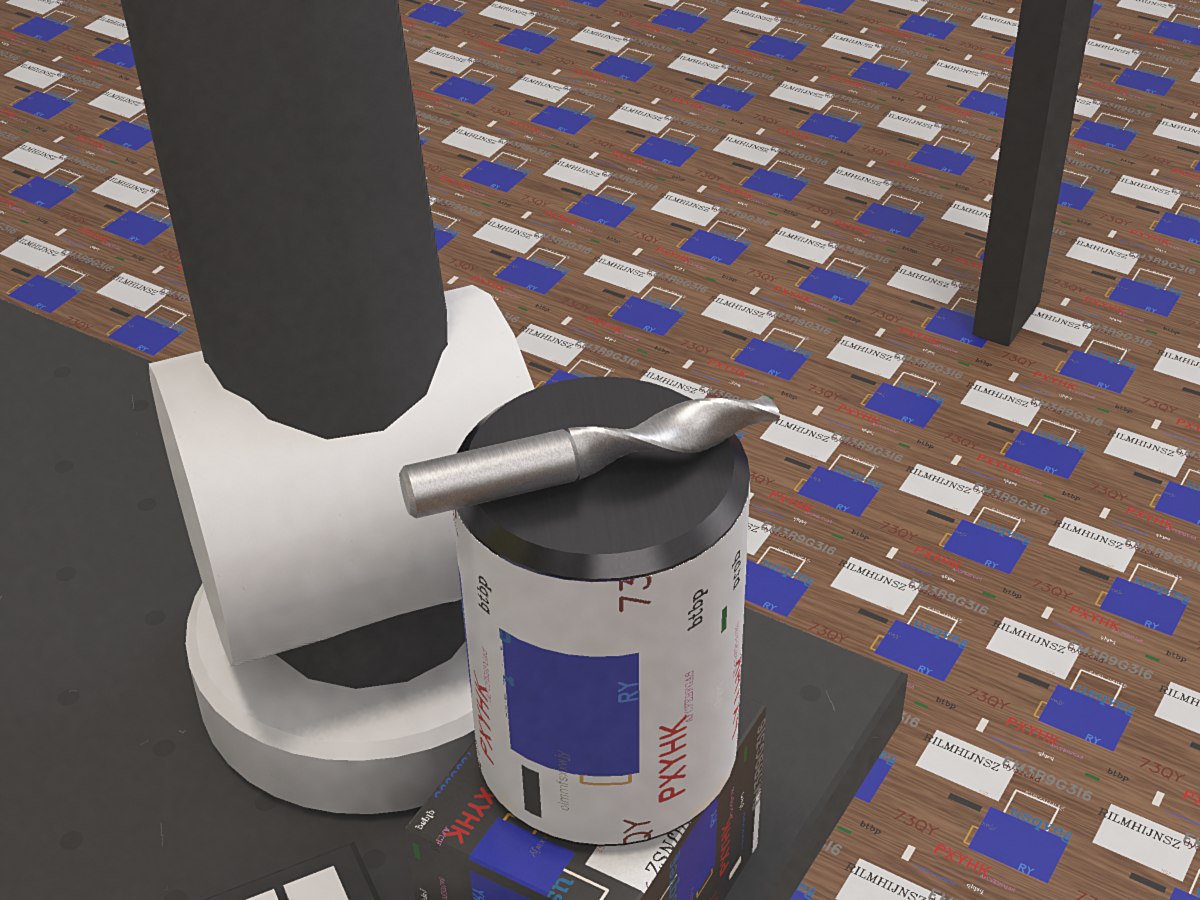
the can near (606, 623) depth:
42.2 cm.
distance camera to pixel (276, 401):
51.1 cm.
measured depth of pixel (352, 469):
51.5 cm.
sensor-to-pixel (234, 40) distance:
45.9 cm.
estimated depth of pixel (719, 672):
45.6 cm.
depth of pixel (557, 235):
211.4 cm.
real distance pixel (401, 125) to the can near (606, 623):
16.1 cm.
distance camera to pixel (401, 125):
49.5 cm.
